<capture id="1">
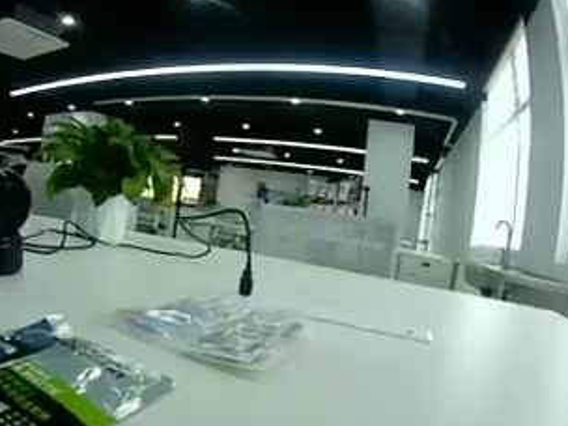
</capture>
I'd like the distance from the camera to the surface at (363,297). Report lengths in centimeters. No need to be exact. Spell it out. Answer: sixty-five centimetres
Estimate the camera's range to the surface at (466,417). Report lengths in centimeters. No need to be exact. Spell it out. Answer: twenty-four centimetres
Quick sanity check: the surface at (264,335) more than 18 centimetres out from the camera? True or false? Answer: true
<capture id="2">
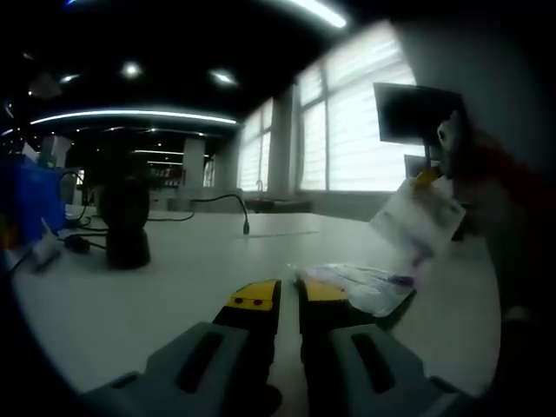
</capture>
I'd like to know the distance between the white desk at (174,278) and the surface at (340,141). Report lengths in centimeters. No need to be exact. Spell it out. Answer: one hundred ninety-five centimetres
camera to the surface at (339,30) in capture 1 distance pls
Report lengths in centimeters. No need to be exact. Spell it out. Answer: three hundred fifty-two centimetres
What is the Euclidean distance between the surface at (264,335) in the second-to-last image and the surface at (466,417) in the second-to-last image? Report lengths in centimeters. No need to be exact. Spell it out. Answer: eighteen centimetres
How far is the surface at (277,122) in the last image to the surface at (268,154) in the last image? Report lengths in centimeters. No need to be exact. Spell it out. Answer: sixty centimetres
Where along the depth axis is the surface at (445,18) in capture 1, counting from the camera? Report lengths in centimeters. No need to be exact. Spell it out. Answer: two hundred ninety-eight centimetres
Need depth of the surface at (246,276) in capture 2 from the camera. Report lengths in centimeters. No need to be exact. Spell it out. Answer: twenty-seven centimetres
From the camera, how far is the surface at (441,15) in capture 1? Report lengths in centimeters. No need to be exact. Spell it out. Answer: two hundred ninety-seven centimetres
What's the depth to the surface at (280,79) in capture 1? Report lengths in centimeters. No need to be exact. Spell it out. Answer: four hundred seventy-two centimetres
